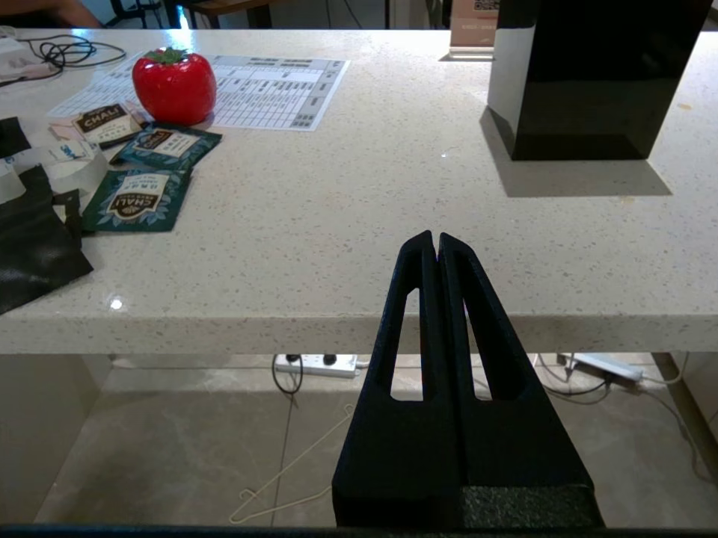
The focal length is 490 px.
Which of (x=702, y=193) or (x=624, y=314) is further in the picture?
(x=702, y=193)

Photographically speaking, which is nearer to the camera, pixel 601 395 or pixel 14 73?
pixel 14 73

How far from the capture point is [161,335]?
332mm

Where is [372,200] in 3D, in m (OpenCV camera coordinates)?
(0.012, -0.057, 0.413)

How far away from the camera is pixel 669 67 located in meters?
0.386

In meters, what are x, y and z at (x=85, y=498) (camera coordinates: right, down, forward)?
(-0.610, 0.515, 1.119)

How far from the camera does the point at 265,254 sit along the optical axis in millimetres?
364

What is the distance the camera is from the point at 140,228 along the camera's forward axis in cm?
38.8

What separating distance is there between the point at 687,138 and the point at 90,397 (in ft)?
4.533

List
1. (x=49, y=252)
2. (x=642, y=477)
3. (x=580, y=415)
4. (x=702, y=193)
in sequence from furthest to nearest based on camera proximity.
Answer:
(x=580, y=415), (x=642, y=477), (x=702, y=193), (x=49, y=252)

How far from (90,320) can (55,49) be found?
584 mm

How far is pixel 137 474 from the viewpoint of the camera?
3.772 ft

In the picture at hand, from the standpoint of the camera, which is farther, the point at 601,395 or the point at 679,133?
the point at 601,395

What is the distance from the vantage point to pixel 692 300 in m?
0.309

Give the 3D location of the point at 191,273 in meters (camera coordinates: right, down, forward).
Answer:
(-0.117, 0.003, 0.351)

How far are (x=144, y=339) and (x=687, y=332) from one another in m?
0.366

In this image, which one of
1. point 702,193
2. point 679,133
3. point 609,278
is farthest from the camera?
point 679,133

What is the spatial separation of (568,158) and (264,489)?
3.211 feet

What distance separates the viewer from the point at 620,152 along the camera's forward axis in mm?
444

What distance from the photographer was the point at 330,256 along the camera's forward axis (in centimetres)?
36.0

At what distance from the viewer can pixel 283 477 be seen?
1117 mm

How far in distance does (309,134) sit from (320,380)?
908 millimetres

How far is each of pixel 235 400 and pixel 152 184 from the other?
956 millimetres
